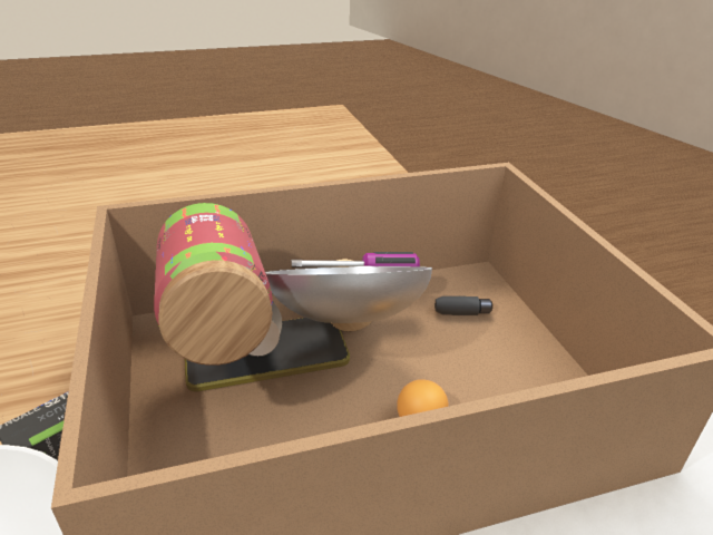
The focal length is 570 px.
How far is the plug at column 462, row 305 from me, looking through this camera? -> Roughly 56.0 cm.
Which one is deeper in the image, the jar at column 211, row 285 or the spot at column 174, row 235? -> The spot at column 174, row 235.
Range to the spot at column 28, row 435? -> Roughly 40.9 cm.
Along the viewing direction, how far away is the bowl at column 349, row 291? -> Roughly 39.5 cm.
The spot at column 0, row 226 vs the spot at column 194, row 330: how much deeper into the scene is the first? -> Roughly 34.3 cm.
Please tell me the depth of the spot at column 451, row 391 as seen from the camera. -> Roughly 48.6 cm.
